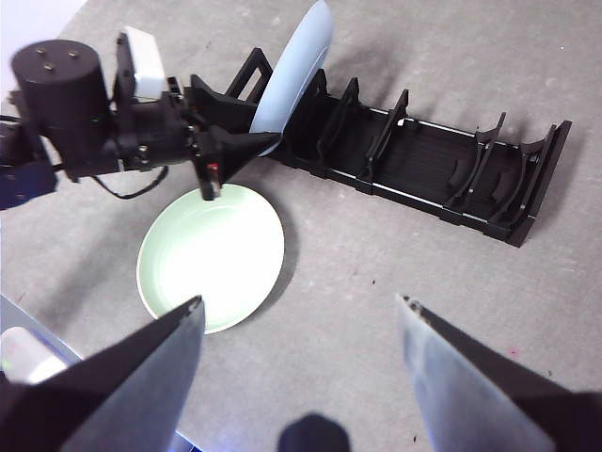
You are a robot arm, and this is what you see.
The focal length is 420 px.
EE-frame delta to the pale blue plate seen at (x=296, y=67):
left 1.1 cm / up 6.5 cm / forward 34.0 cm
fingers to the black plate rack seen at (x=442, y=160) forward along the approach axis:
40.6 cm
side offset from the jaws to the black plate rack seen at (x=442, y=160):
right 16.8 cm
the pale green plate seen at (x=213, y=254) left or right of hand:
left
the pale green plate seen at (x=213, y=254) observed depth:
56.0 cm
